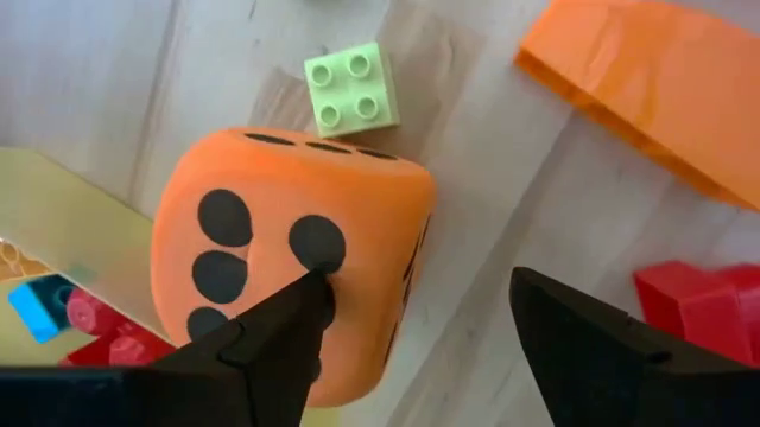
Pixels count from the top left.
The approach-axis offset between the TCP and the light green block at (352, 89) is 6 cm.
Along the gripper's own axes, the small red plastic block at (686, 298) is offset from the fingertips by 9 cm to the right, 2 cm down and 2 cm forward.
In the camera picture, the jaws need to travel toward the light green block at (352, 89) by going up.
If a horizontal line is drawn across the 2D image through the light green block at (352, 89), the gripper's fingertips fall below it.
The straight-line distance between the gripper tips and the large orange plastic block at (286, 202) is 4 cm.
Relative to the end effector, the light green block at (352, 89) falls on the left.
